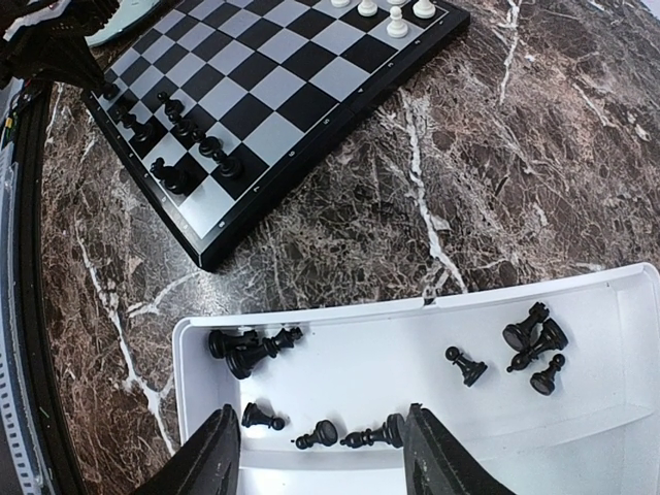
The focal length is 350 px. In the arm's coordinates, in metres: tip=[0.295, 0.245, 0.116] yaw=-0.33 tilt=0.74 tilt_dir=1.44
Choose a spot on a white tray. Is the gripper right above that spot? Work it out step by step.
White tray: pixel (365, 361)
Going straight down, the gripper lands at: (355, 387)
Offset right in the image ≈ 0.007 m
Offset up in the image ≈ 0.015 m
Image right, in the arm's axes = (cos(yaw), sin(yaw)) = (cos(-0.33), sin(-0.33)) = (0.946, -0.324)
Image up, in the arm's axes = (-sin(yaw), cos(yaw)) = (0.324, 0.946)
Move = offset right × image right + offset up × image up = 0.007 × (0.946, -0.324) + 0.015 × (0.324, 0.946) = (0.011, 0.012) m
Target = tip + move = (0.295, 0.245) + (0.011, 0.012) = (0.306, 0.257) m
Distance to move = √(0.011² + 0.012²) = 0.016 m
Lined up (within 0.02 m)? 0.016 < 0.02, so yes
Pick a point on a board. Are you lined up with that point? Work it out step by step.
Board: pixel (275, 77)
Going straight down, the gripper lands at: (355, 387)
Offset right in the image ≈ -0.049 m
Offset up in the image ≈ 0.211 m
Image right, in the arm's axes = (cos(yaw), sin(yaw)) = (cos(-0.33), sin(-0.33)) = (0.946, -0.324)
Image up, in the arm's axes = (-sin(yaw), cos(yaw)) = (0.324, 0.946)
Move = offset right × image right + offset up × image up = -0.049 × (0.946, -0.324) + 0.211 × (0.324, 0.946) = (0.022, 0.215) m
Target = tip + move = (0.295, 0.245) + (0.022, 0.215) = (0.317, 0.460) m
Distance to move = √(0.022² + 0.215²) = 0.216 m
Lined up (within 0.02 m)? 0.216 ≥ 0.02, so no
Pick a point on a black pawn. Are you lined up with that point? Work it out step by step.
Black pawn: pixel (541, 381)
Going straight down, the gripper lands at: (355, 387)
Offset right in the image ≈ 0.105 m
Offset up in the image ≈ -0.003 m
Image right, in the arm's axes = (cos(yaw), sin(yaw)) = (cos(-0.33), sin(-0.33)) = (0.946, -0.324)
Image up, in the arm's axes = (-sin(yaw), cos(yaw)) = (0.324, 0.946)
Move = offset right × image right + offset up × image up = 0.105 × (0.946, -0.324) + (-0.003) × (0.324, 0.946) = (0.098, -0.037) m
Target = tip + move = (0.295, 0.245) + (0.098, -0.037) = (0.393, 0.208) m
Distance to move = √(0.098² + (-0.037)²) = 0.105 m
Lined up (within 0.02 m)? 0.105 ≥ 0.02, so no
